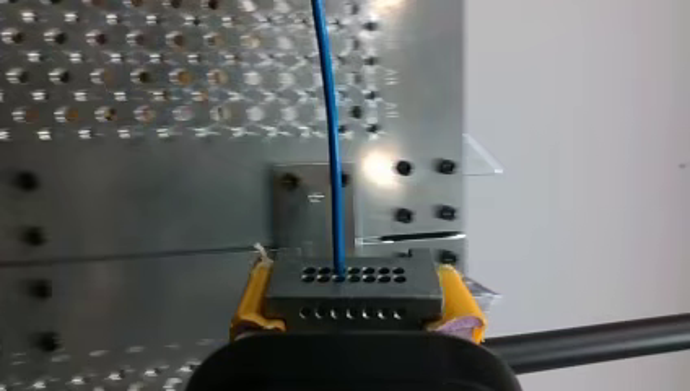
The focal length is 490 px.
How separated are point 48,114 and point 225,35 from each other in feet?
0.339

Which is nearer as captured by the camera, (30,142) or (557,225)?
(30,142)

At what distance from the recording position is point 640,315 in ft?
1.364

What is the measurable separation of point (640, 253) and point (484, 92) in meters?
0.194

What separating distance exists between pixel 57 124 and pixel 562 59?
321mm

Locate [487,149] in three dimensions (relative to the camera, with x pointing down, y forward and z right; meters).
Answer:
(-0.043, 0.350, 0.100)

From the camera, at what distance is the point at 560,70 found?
346 millimetres

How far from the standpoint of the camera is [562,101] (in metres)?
0.353

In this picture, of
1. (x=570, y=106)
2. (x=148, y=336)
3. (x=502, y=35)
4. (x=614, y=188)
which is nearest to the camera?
(x=148, y=336)

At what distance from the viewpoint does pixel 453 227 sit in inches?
12.68

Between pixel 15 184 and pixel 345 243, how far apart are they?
184mm

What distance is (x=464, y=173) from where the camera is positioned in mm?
320

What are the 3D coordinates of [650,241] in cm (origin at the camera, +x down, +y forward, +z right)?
(2.6, 40.0, 24.6)

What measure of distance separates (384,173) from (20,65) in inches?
8.17

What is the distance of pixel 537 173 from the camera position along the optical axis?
36.3 centimetres

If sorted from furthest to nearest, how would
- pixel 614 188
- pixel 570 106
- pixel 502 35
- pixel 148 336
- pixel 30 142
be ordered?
pixel 614 188 → pixel 570 106 → pixel 502 35 → pixel 148 336 → pixel 30 142

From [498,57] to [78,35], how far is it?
10.10 inches

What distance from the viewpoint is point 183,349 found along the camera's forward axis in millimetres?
294

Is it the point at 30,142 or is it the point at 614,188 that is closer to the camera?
the point at 30,142

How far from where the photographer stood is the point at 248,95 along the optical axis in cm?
28.3

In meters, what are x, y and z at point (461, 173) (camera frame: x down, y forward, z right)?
(-0.023, 0.319, 0.074)

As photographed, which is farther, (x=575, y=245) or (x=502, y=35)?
(x=575, y=245)

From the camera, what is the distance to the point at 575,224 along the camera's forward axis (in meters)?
0.380
